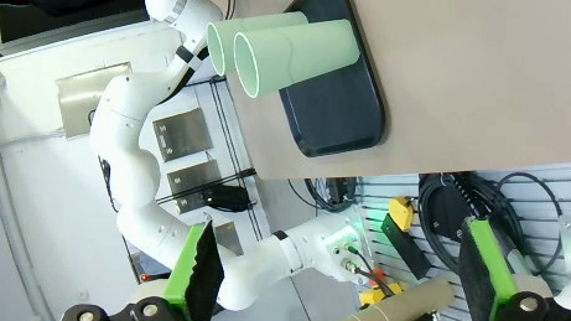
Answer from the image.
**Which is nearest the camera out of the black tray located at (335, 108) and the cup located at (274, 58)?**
the cup

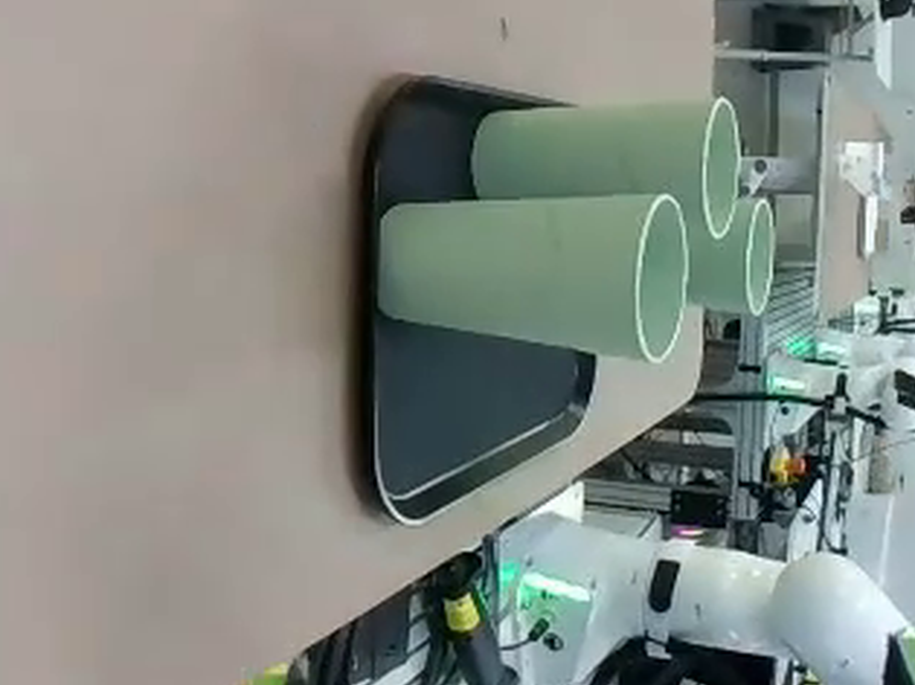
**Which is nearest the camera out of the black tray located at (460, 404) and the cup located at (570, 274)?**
the cup

